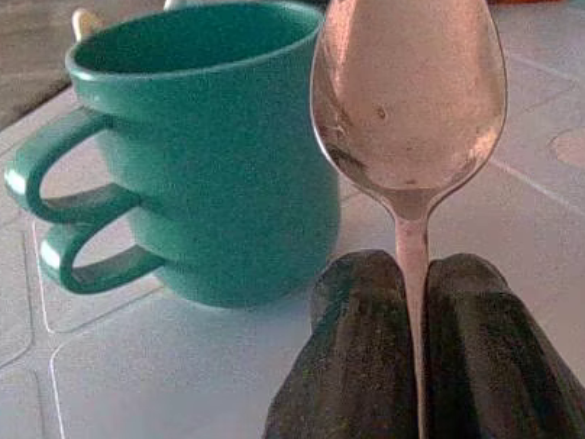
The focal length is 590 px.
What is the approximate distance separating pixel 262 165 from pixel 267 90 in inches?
0.87

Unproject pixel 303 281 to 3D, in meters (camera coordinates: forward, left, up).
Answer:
(0.203, -0.004, -0.021)

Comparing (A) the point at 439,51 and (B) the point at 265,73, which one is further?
(B) the point at 265,73

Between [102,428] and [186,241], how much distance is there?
0.063 m

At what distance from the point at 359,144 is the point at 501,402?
74 millimetres

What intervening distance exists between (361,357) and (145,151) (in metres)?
0.117

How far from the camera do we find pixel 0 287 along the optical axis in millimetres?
252

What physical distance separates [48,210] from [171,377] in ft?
0.219

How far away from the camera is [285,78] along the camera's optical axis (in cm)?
16.1

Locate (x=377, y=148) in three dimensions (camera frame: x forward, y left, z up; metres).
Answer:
(0.122, -0.018, 0.015)

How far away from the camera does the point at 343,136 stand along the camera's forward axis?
0.124 m

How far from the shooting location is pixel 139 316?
223mm

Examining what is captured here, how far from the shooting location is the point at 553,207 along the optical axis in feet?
0.796

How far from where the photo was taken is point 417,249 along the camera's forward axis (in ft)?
0.390

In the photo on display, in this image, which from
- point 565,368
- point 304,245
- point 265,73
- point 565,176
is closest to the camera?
point 565,368

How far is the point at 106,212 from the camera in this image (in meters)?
0.177

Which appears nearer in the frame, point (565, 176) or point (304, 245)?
point (304, 245)

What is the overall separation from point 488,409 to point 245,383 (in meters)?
0.139

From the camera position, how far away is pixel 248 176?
0.171 m

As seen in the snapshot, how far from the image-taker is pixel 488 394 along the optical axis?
60mm

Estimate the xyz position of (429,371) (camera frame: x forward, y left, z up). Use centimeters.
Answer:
(7.6, -1.8, -2.0)

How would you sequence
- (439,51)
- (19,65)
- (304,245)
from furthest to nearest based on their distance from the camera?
(19,65) → (304,245) → (439,51)

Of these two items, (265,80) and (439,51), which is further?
(265,80)
